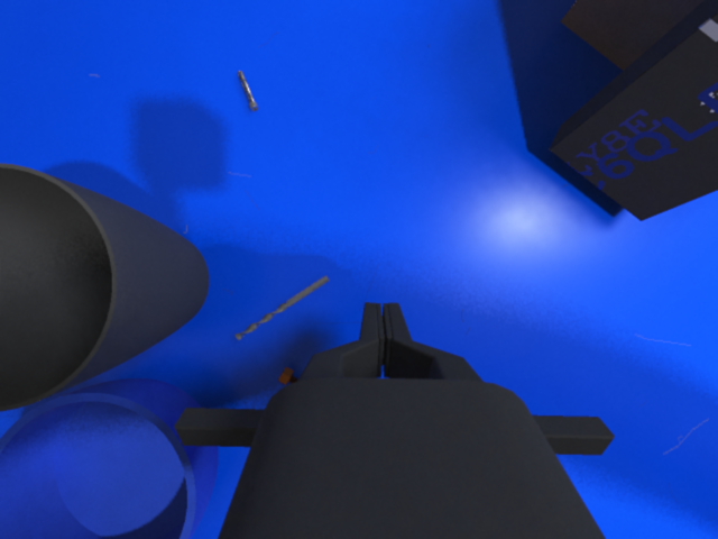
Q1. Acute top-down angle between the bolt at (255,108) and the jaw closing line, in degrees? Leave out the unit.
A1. 67

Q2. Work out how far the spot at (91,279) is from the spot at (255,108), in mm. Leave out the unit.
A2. 127

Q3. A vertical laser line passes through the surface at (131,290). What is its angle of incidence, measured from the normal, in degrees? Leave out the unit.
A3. 89

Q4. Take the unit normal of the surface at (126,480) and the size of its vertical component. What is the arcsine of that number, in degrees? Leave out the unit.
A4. 90

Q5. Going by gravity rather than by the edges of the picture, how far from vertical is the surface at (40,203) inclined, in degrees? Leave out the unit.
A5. 6

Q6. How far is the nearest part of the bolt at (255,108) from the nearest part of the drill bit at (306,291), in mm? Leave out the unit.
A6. 101

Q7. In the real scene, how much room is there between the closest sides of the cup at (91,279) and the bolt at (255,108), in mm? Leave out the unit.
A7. 78

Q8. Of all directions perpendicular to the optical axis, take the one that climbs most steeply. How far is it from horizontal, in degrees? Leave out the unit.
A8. 2

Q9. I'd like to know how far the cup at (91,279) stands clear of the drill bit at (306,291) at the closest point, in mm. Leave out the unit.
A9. 23

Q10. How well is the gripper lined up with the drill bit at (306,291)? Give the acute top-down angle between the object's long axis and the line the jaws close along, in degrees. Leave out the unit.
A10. 34

